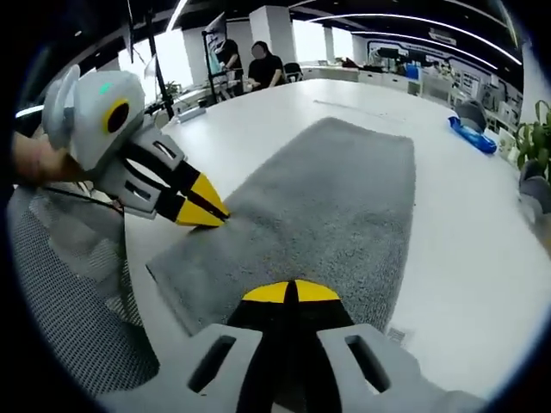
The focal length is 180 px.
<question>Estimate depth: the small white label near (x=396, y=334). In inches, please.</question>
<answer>3.3 inches</answer>
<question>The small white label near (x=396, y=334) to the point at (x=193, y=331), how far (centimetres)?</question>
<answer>14.9 centimetres</answer>
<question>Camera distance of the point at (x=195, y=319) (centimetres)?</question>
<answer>10.5 centimetres</answer>
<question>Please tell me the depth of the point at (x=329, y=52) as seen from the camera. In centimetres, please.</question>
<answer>410.4 centimetres</answer>
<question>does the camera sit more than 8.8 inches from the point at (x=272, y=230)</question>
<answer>no</answer>
